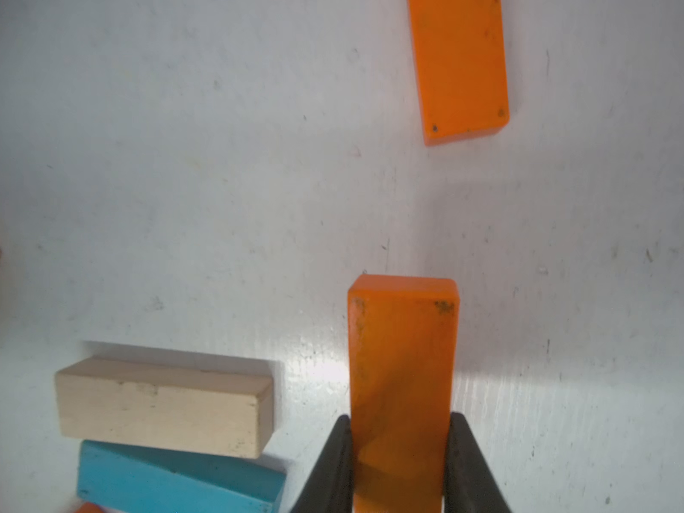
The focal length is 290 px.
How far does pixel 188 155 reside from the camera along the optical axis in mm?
122

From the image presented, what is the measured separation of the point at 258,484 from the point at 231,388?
4.5 cm

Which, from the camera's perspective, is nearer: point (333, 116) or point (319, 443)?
point (333, 116)

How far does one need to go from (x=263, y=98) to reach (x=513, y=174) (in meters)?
0.097

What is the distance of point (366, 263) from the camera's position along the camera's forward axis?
11.5 centimetres

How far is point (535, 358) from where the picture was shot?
0.354 feet

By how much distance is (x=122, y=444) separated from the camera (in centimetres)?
13.8

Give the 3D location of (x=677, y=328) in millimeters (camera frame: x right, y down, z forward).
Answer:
(132, 26, 96)

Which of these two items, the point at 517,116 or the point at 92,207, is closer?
the point at 517,116

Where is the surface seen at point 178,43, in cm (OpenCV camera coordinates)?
(-5.9, -7.3, 11.7)

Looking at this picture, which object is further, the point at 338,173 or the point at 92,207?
the point at 92,207

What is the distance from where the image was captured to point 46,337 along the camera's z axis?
147mm

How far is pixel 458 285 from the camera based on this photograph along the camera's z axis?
0.110 metres

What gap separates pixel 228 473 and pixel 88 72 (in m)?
0.163

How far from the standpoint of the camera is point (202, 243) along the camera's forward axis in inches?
4.97

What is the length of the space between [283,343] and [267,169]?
0.067 m

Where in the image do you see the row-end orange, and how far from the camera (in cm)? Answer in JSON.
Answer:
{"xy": [460, 66], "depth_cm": 9.1}

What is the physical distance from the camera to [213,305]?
0.426 feet
